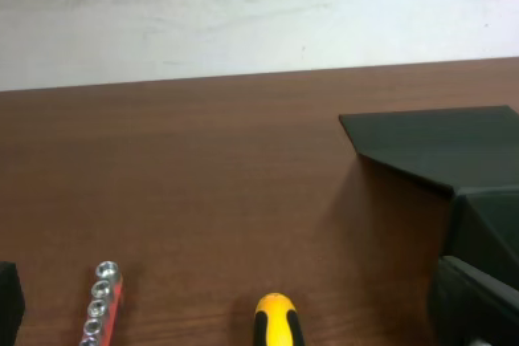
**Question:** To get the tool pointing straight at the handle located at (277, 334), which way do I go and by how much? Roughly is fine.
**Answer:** 3 cm right; 13 cm down

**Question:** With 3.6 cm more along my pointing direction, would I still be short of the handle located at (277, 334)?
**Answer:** yes

